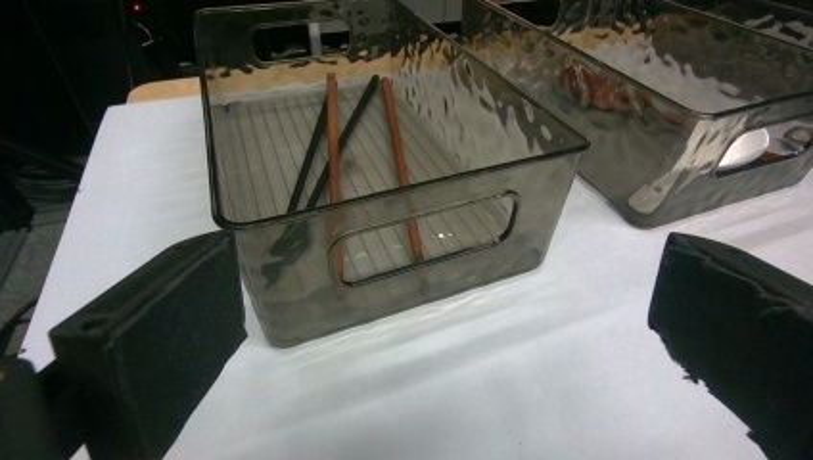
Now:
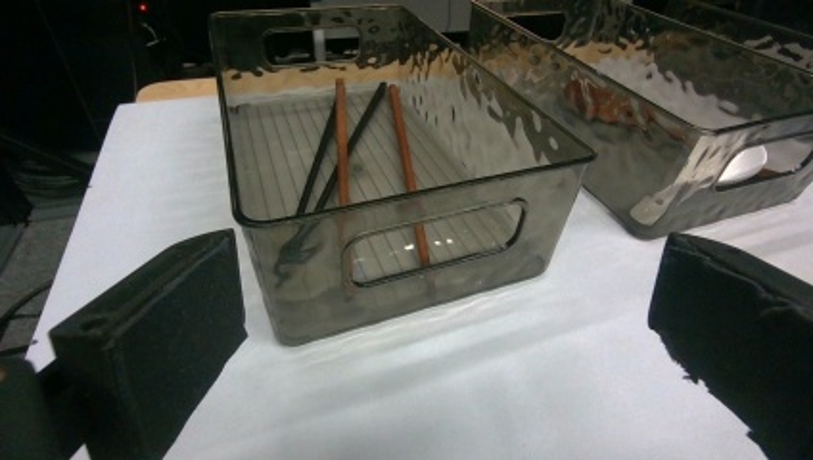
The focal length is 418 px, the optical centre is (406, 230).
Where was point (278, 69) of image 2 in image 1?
[268, 66]
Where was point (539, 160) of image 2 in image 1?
[533, 150]
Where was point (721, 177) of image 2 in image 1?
[722, 162]
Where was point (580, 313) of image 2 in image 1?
[577, 306]
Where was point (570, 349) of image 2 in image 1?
[568, 344]
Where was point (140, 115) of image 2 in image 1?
[130, 117]
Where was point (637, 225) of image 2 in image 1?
[636, 213]
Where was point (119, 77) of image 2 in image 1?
[115, 79]
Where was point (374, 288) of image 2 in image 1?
[367, 286]
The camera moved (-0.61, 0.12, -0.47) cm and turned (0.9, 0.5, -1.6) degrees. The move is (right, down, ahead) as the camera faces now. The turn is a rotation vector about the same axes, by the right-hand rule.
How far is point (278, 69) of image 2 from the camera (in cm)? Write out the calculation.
Same point in image 1: (268, 66)
Lens distortion: small
Without the rotation = (268, 66) rotated by (-0.9, -0.5, 1.6) degrees = (269, 69)
Shift in x = 269 - 278 = -9 px, too small to triangulate
Depth by eye ≈ 36.0 cm
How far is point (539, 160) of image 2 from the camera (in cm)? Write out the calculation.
Same point in image 1: (533, 150)
Lens distortion: small
Without the rotation = (533, 150) rotated by (-0.9, -0.5, 1.6) degrees = (531, 160)
Shift in x = 531 - 539 = -8 px, too small to triangulate
Depth by eye ≈ 22.4 cm
